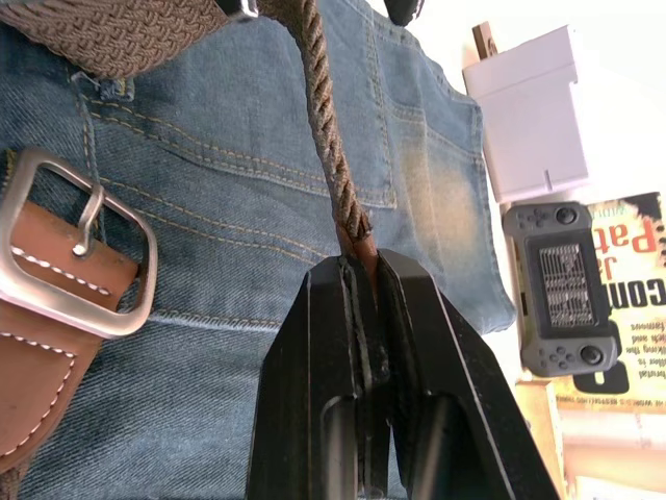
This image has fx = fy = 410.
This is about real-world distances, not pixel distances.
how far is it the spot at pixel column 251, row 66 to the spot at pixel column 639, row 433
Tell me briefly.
Just about 580 mm.
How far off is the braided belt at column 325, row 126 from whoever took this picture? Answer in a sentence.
It's about 89 mm away.
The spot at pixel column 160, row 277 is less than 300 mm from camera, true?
Yes.
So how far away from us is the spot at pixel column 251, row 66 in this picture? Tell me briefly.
Estimated at 202 mm.
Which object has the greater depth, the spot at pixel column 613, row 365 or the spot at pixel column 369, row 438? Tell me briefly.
the spot at pixel column 613, row 365
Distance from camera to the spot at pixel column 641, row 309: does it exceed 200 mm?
Yes.
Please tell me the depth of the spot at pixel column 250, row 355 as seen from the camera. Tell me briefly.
160 mm from the camera.
